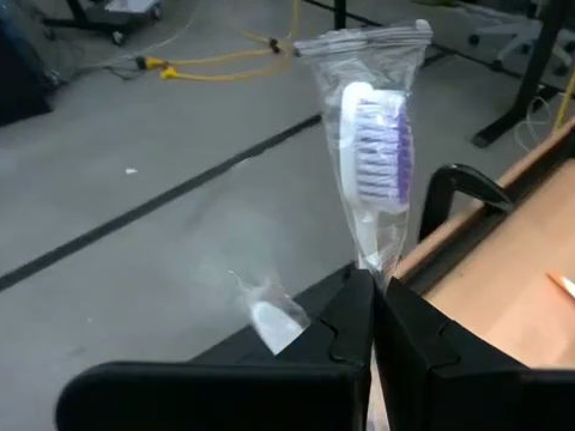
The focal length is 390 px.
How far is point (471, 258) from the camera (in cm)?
34.0
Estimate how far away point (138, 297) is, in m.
1.31
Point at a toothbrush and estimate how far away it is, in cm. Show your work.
Position in the image: (375, 141)
Endpoints: (376, 90), (376, 268)
Apparent size = 268 - 90 = 178 px
Actual size: about 4.5 cm
Depth = focal length * actual size / apparent size = 390 * 4.5 / 178 = 9.9 cm
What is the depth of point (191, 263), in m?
1.41
